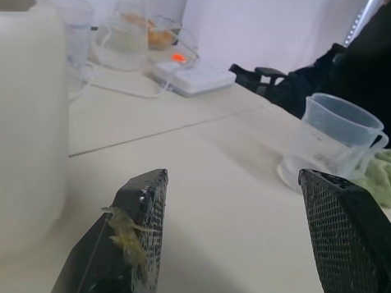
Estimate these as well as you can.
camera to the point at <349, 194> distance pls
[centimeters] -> 7.5cm.
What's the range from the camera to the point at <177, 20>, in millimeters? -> 1017mm.
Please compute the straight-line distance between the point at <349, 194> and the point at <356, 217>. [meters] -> 0.008m.
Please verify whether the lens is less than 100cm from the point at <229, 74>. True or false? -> True.
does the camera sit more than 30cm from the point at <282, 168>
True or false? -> True.
